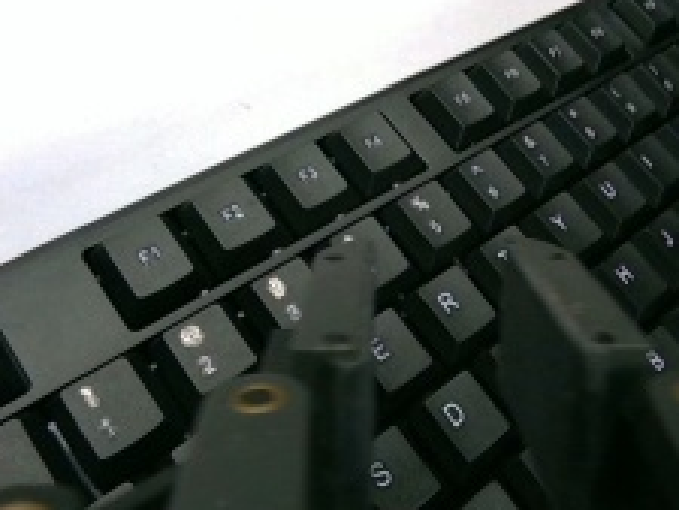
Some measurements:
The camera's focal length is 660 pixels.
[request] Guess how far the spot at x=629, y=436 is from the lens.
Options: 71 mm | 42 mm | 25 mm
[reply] 71 mm
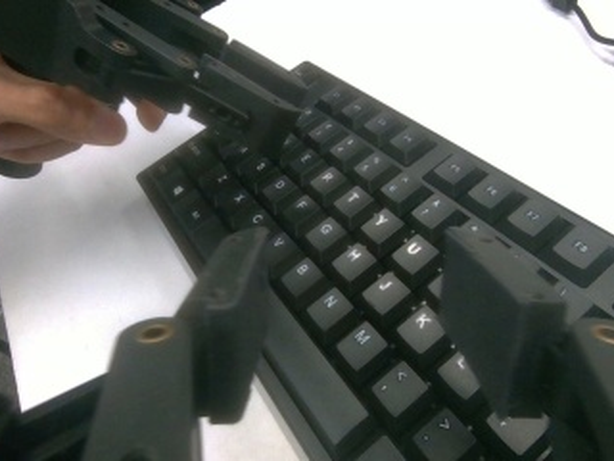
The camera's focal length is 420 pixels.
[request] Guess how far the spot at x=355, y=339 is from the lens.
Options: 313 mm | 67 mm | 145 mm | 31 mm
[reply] 145 mm
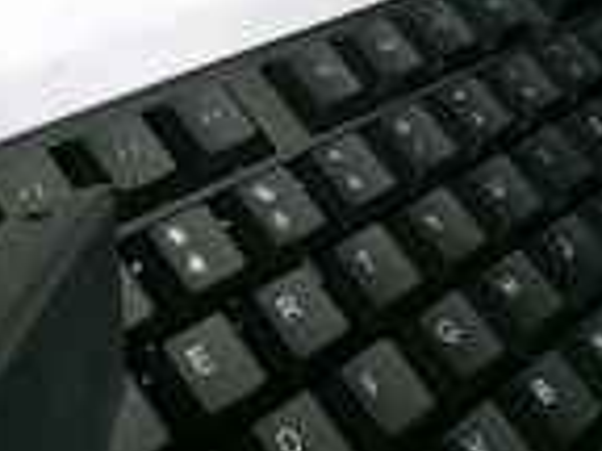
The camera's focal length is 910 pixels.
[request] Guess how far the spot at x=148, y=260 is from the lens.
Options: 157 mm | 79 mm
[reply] 157 mm
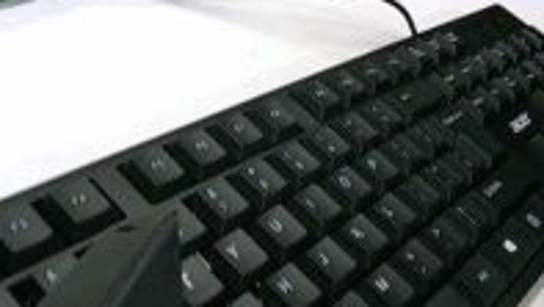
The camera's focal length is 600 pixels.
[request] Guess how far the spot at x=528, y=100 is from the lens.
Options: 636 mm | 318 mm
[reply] 318 mm
